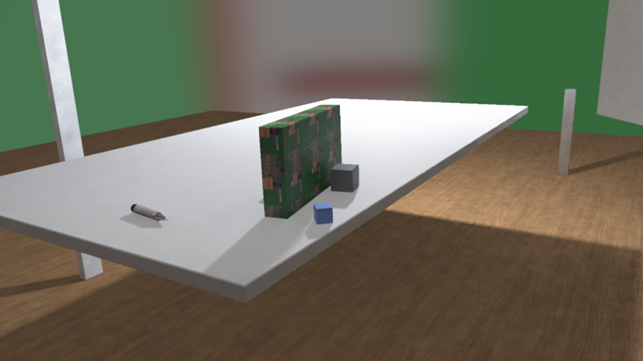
Q: Could you tell me how far apart the marker at (148, 213) and the spot at (343, 138) really are?
A: 87.2 centimetres
Q: Checking: how far is the box at (298, 157) from my camera right now?
A: 104.5 centimetres
Q: Tell me how far into the scene the marker at (148, 213) sits, measured from the camera.
A: 104.0 centimetres
Q: Estimate, in the real 3D scene, the distance from the spot at (330, 294) to the block at (323, 213).
A: 110.4 centimetres
